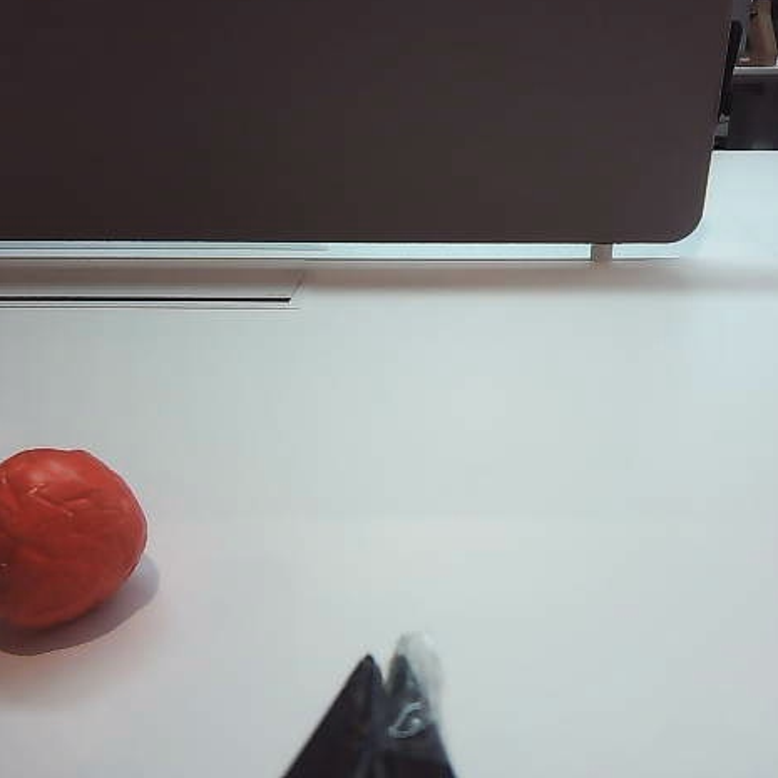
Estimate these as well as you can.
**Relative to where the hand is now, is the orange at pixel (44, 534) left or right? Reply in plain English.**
Relative to the end effector, the orange at pixel (44, 534) falls on the left.

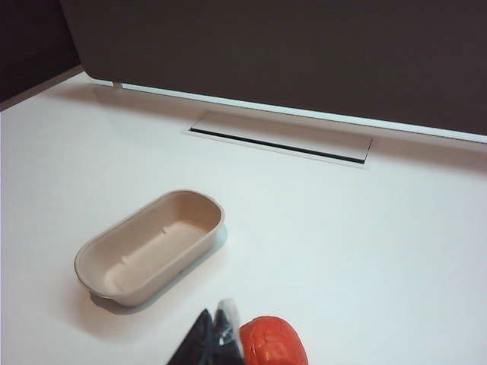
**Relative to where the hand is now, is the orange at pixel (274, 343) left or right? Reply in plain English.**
Relative to the end effector, the orange at pixel (274, 343) falls on the right.

